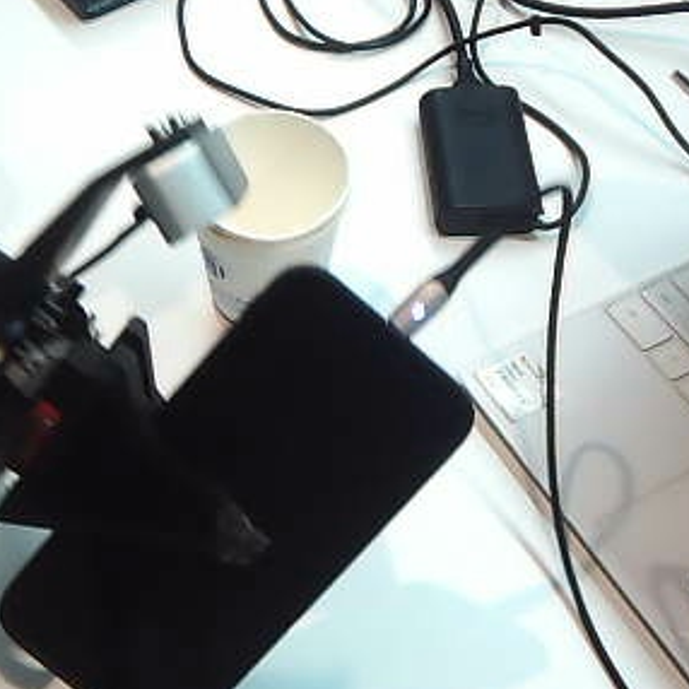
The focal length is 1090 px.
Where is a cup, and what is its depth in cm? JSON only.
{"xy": [266, 213], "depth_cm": 47.8}
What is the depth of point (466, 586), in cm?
46.2
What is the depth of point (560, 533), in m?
0.470
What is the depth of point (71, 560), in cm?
39.0
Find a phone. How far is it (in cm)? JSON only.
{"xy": [254, 490], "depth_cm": 37.1}
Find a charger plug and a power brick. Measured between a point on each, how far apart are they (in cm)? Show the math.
Charger plug: at (415, 297), depth ≈ 51.0 cm
Power brick: at (480, 152), depth ≈ 57.3 cm
Gap across the image ≈ 9.0 cm
Depth gap = 57.3 - 51.0 = 6.3 cm
Distance = √(gap across the image² + depth gap²) = √(9.0² + 6.3²) = 11.0 cm
